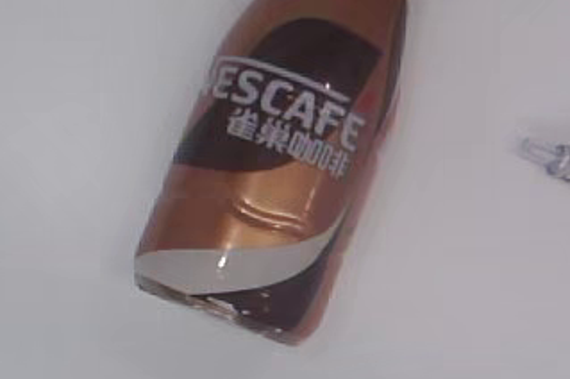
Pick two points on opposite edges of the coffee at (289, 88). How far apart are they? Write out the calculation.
Actual span: about 5.3 cm
Edges: (213, 61), (388, 124)
Span in pixels = sqrt((388 - 213)^2 + (124 - 61)^2) = 186 px
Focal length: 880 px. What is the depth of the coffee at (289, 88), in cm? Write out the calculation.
Depth = focal length * actual span / span in pixels = 880 * 5.3 / 186 = 25.1 cm
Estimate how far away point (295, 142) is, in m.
0.237
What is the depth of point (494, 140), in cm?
30.0
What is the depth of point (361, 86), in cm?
24.3
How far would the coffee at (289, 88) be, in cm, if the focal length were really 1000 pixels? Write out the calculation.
Depth = focal length * actual span / span in pixels = 1000 * 5.3 / 186 = 28.5 cm
